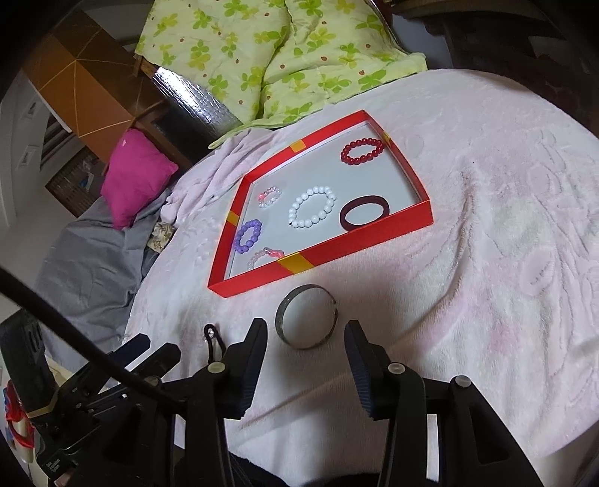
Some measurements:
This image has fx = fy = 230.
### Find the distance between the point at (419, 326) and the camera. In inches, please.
6 inches

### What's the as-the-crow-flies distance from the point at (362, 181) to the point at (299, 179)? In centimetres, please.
12 centimetres

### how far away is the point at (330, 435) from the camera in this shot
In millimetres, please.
139 millimetres

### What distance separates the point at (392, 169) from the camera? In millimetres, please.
243 millimetres

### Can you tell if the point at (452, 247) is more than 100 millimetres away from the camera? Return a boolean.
true

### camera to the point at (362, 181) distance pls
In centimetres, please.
26 centimetres

